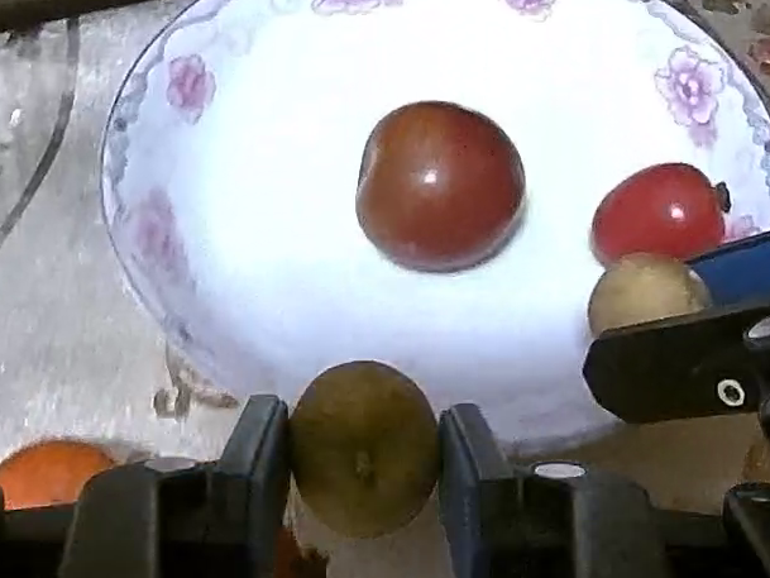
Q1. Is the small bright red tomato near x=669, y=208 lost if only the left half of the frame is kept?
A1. yes

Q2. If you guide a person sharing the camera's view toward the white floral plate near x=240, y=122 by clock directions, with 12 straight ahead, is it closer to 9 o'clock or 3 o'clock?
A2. 9 o'clock

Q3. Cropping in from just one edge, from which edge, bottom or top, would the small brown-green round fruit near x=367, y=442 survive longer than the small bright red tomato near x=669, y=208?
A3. top

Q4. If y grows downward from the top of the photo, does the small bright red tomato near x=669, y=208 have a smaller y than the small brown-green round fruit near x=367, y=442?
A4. yes

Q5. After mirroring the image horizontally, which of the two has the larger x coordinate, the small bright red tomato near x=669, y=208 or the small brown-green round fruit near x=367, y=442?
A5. the small brown-green round fruit

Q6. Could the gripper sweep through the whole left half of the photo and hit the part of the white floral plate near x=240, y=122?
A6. yes

